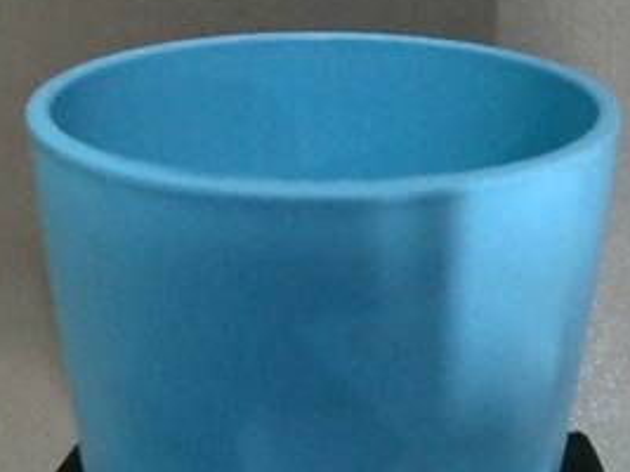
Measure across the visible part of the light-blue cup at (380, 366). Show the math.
Real size ≈ 6.7 cm
Edge pixels: (67, 366), (579, 366)
Size in the image = 579 - 67 = 512 px
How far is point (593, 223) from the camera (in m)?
0.122
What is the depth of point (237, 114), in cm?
15.4
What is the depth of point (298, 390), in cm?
10.2
